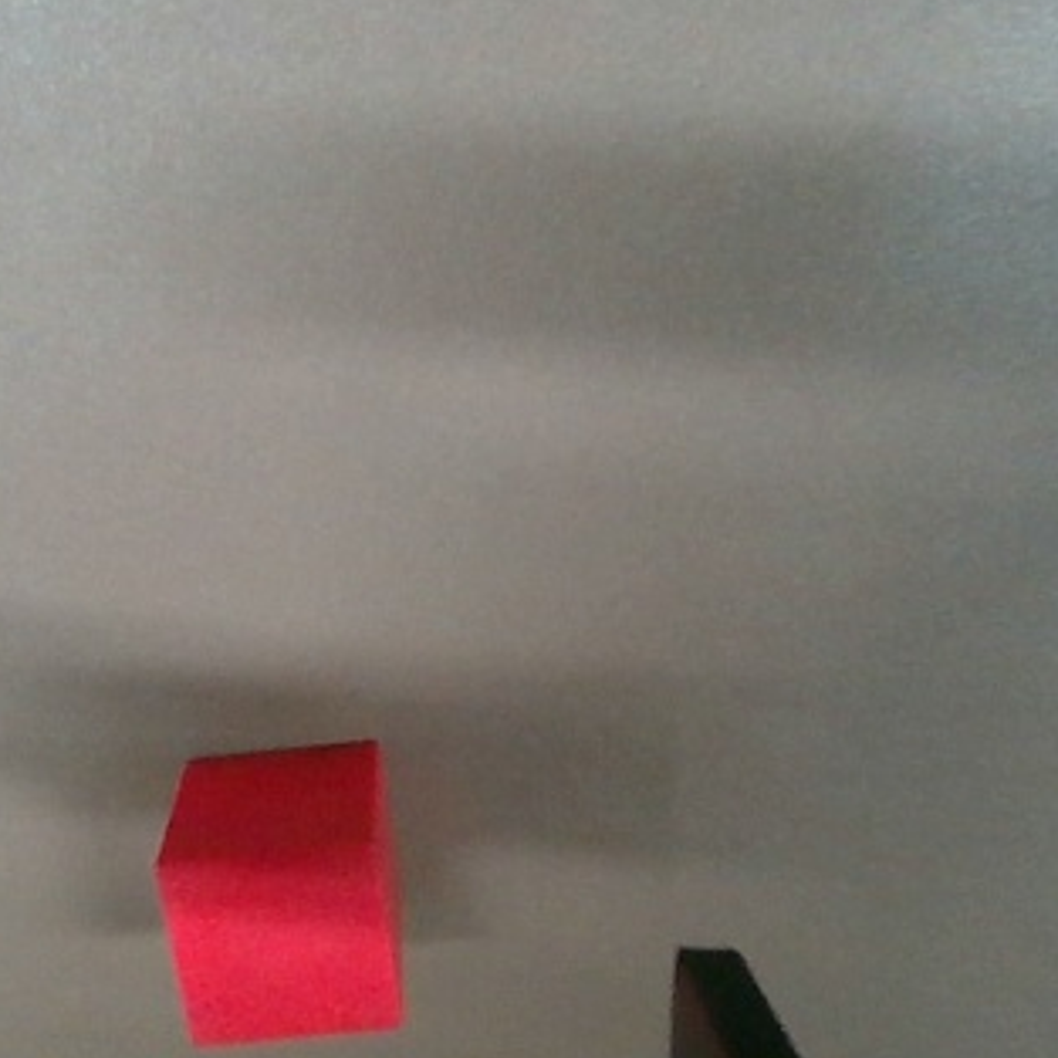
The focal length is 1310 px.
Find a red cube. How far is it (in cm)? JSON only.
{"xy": [275, 856], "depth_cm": 19.1}
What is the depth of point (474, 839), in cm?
22.9
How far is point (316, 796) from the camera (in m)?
0.207
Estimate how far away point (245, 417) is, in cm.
20.7
